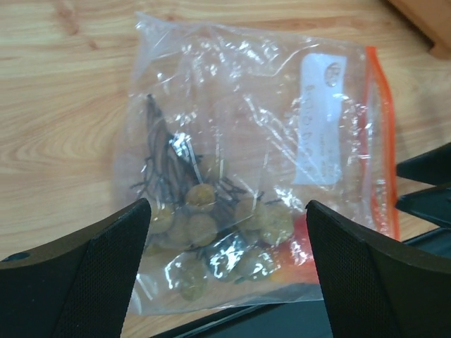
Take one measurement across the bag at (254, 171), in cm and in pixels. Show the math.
True size ~ 27.4 cm
Opposite edges: (248, 29), (260, 303)
Apparent size = sqrt((260 - 248)**2 + (303 - 29)**2) = 274 px
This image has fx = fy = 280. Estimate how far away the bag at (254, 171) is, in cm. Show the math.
Distance from the camera = focal length * true size / apparent size = 280 * 27.4 / 274 = 28.0 cm
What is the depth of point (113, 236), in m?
0.10
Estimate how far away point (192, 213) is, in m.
0.24
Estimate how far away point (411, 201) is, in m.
0.22
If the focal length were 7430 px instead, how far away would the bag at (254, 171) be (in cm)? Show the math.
Distance from the camera = focal length * true size / apparent size = 7430 * 27.4 / 274 = 743.0 cm
